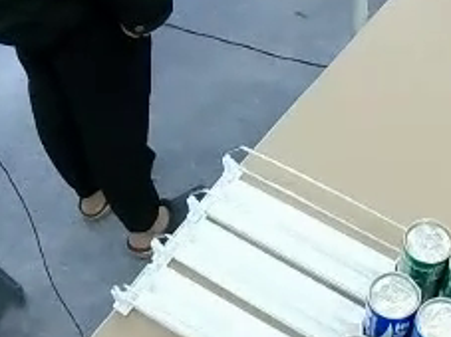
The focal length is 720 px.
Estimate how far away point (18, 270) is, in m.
1.918
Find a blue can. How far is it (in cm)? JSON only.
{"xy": [394, 296], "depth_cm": 68.4}
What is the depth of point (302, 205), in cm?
90.7
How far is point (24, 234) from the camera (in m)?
1.975
